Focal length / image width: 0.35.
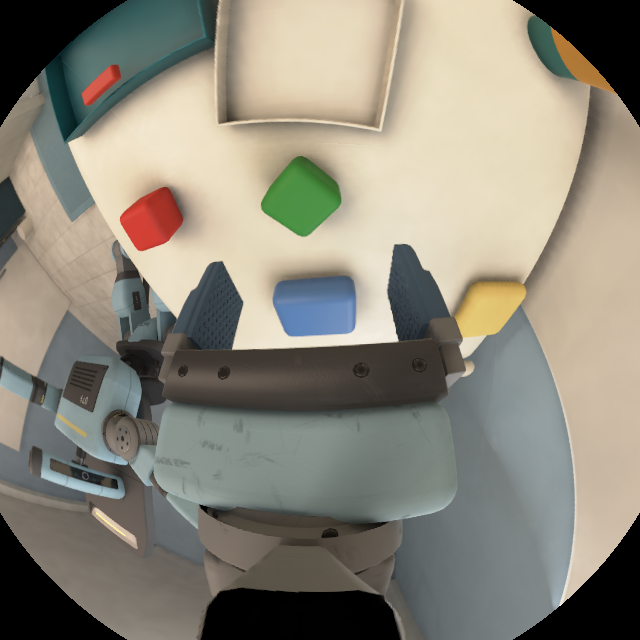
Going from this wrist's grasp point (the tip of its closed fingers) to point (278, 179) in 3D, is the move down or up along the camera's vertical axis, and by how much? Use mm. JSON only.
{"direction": "up", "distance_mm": 98}

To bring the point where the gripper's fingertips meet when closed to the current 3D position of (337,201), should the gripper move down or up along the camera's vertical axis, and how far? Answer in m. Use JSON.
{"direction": "up", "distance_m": 0.080}

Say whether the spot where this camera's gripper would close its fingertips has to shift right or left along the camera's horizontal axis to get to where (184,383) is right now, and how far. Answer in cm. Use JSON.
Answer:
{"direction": "left", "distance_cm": 4.0}

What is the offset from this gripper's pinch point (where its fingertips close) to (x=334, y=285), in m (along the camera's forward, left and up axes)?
(0.174, -0.026, 0.021)

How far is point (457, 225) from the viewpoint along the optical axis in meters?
0.243

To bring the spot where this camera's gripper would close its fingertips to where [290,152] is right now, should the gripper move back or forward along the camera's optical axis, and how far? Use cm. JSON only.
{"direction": "forward", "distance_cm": 5.6}

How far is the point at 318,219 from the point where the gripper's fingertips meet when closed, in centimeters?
9.5

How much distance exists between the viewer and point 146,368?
0.696 meters

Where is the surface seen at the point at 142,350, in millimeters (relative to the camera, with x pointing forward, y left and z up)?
(662, 672, -115)

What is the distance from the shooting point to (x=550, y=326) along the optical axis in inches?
10.86

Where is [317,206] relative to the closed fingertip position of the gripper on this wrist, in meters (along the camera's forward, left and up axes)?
(0.055, -0.004, 0.075)

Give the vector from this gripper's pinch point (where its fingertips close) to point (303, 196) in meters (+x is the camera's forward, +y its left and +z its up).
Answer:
(0.047, 0.008, 0.081)

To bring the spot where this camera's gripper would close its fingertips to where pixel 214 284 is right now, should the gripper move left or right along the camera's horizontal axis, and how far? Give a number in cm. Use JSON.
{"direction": "left", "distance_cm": 4.9}

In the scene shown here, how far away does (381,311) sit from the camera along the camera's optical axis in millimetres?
392

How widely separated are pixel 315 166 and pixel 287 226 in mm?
68

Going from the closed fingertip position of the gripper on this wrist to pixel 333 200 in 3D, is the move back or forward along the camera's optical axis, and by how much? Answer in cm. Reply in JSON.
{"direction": "forward", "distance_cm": 5.1}

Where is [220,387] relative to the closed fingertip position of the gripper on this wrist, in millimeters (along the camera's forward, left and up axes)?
(-65, 25, -47)

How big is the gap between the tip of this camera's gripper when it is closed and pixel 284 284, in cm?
19.3

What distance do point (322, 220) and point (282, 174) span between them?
58 millimetres

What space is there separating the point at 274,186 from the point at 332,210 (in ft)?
0.187
